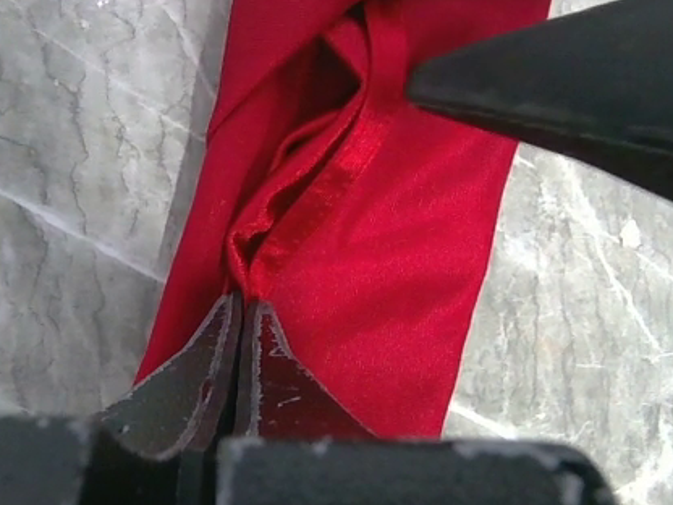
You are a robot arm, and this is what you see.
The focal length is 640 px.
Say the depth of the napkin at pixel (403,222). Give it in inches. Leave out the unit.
6.2
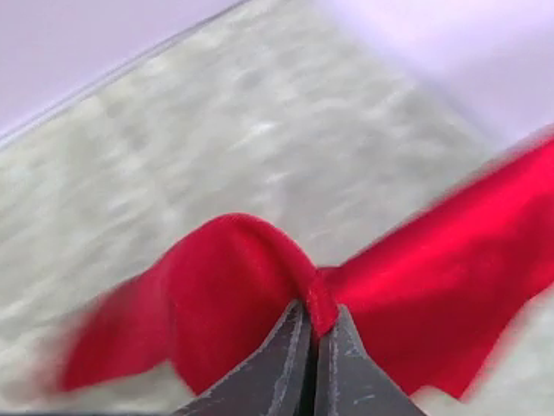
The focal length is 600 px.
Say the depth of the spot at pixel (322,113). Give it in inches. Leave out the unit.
28.1
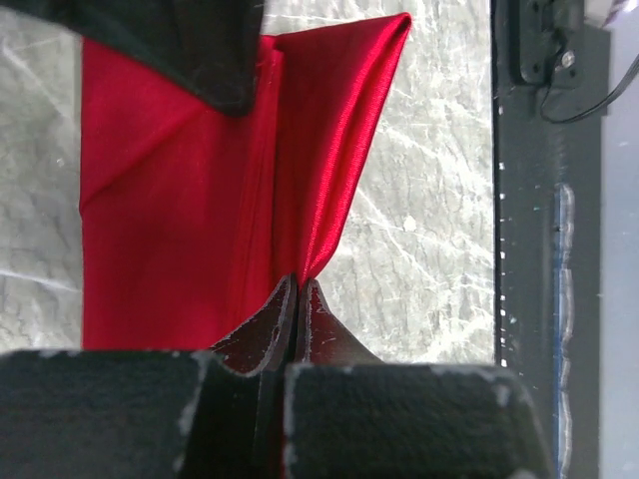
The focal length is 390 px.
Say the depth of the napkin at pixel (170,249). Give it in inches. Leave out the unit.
6.6
